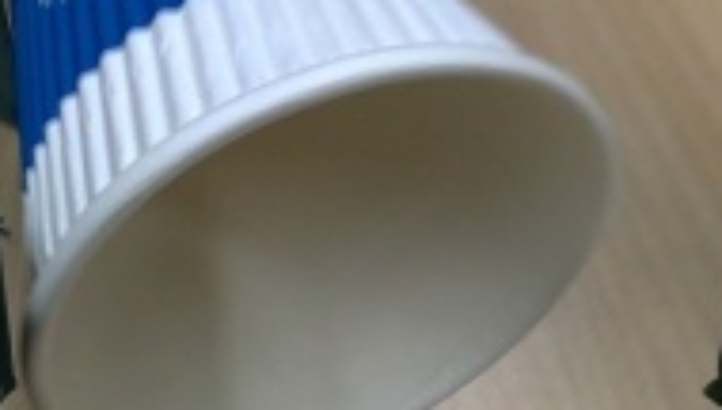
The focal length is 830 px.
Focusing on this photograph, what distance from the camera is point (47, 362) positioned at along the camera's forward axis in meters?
0.08

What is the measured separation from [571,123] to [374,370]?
52 mm

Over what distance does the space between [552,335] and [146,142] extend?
0.491ft

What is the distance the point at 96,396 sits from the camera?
0.319 ft

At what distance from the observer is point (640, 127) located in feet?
0.82

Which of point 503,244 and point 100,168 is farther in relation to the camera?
point 503,244

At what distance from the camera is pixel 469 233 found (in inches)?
4.74

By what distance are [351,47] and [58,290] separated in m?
0.04

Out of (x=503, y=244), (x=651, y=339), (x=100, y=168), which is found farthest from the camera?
(x=651, y=339)

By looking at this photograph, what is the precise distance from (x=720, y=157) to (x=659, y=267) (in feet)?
0.15

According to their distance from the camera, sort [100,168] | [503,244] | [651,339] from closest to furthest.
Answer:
[100,168]
[503,244]
[651,339]

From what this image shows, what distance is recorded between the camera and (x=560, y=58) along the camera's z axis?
266 millimetres

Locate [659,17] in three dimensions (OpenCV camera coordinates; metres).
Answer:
(0.098, -0.063, 0.281)

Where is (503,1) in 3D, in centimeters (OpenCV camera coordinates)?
(4.8, -6.9, 28.4)

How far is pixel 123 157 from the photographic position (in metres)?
0.08

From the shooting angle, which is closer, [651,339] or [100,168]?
[100,168]

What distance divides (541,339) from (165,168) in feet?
0.48

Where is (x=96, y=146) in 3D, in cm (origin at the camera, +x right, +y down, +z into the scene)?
(-2.6, -0.6, 8.1)

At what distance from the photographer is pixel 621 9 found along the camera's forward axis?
283 millimetres

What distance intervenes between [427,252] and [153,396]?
0.146 ft

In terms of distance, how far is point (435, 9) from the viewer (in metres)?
0.09

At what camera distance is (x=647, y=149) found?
243mm

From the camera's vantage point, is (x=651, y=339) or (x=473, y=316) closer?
(x=473, y=316)
